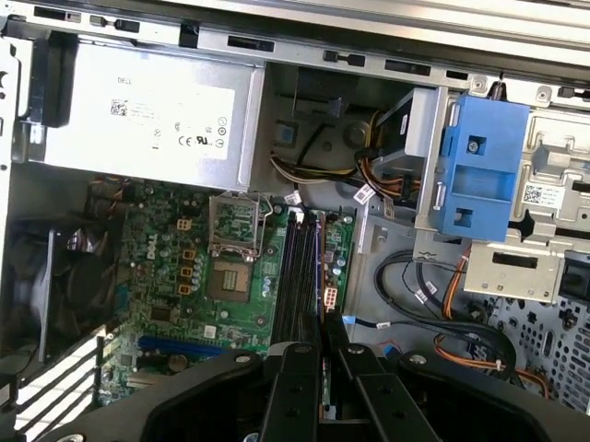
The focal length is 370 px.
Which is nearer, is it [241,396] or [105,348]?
[241,396]

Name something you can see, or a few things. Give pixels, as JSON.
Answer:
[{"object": "ram", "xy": [322, 314]}]

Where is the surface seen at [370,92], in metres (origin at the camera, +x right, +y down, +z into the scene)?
(0.055, -0.099, 0.270)

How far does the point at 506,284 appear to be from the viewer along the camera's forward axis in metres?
0.229

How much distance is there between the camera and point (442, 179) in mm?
223

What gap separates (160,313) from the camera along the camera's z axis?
38.0 cm

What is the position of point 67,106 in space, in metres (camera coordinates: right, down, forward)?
(-0.140, -0.073, 0.222)

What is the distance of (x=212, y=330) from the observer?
38.3 centimetres

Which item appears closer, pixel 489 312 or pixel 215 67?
pixel 215 67

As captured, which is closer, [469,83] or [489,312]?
[469,83]

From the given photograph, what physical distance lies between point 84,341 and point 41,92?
0.244m

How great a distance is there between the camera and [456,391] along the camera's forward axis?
0.095 m

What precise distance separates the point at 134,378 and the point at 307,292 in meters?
0.206

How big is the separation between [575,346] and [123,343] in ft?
1.335

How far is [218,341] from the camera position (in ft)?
1.262

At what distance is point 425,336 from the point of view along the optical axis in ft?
1.272

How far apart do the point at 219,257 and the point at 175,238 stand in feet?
0.161

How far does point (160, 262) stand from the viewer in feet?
1.236
